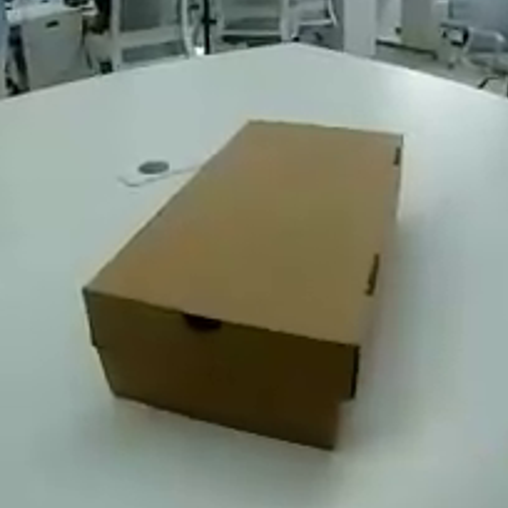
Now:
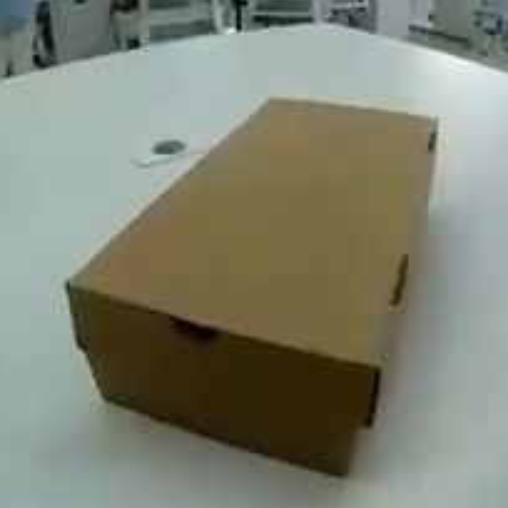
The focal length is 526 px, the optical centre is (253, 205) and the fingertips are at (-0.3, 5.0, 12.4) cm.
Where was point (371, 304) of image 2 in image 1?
[351, 294]
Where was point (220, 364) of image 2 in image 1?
[220, 355]
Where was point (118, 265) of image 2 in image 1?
[127, 271]
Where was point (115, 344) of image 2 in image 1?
[127, 342]
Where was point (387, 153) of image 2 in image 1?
[359, 168]
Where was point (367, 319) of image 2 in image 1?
[349, 306]
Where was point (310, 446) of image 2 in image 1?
[299, 423]
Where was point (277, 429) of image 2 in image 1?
[270, 410]
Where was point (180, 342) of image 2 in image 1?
[186, 335]
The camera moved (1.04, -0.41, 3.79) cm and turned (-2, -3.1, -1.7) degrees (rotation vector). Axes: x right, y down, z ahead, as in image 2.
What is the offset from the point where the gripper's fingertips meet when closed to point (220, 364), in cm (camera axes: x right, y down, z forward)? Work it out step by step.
Match in image 1: (220, 355)
Lens distortion: small
With the camera's turn undone = (220, 355) rotated by (2, 3.1, 1.7) degrees = (245, 334)
Parallax in y = 334 − 364 = -30 px
Pixels from centre = 334 − 205 = 129 px
Depth = (focal length × move down − pixels from centre × move ahead) / parallax = (526 × (-0.41) − 129 × 3.79) / (-30) = (-215.66 − 488.91) / (-30) = -704.57 / (-30) = 23.5 cm
Right of the camera ≈ -1.5 cm
Down from the camera ≈ 7.3 cm
From the fingertips = (right, down, depth) − fingertips = (-1.5, 7.3, 23.5) − (-0.3, 5.0, 12.4) = (-1.2, 2.3, 11.1) cm
If I closed now, would that point be between the fingertips? no
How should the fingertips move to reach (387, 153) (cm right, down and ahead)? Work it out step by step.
Match in image 1: (359, 168)
Lens distortion: small
With the camera's turn undone = (359, 168) rotated by (2, 3.1, 1.7) degrees = (391, 153)
Parallax in x = 391 − 387 = 4 px, too small to triangulate
Estimated depth ≈ 36.0 cm
Right of the camera ≈ 9.4 cm
Down from the camera ≈ -3.7 cm
From the fingertips = (right, down, depth) − fingertips = (9.4, -3.7, 36.0) − (-0.3, 5.0, 12.4) = (9.7, -8.7, 23.6) cm
If I closed now, would that point be between the fingertips? no
